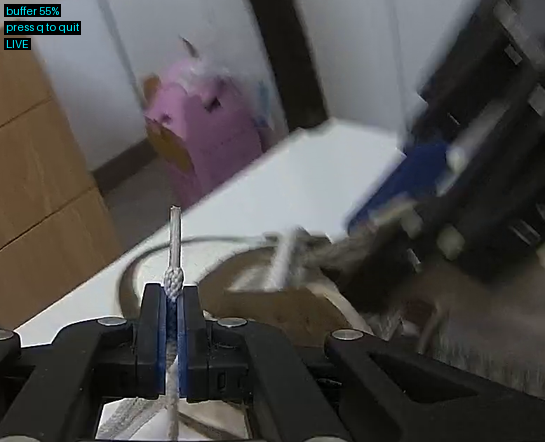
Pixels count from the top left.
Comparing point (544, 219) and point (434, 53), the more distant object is point (434, 53).
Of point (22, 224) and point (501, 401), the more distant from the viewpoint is point (22, 224).
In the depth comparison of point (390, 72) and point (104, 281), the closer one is point (104, 281).
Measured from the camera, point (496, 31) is 6 inches away.
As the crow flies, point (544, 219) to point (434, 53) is 21 inches.
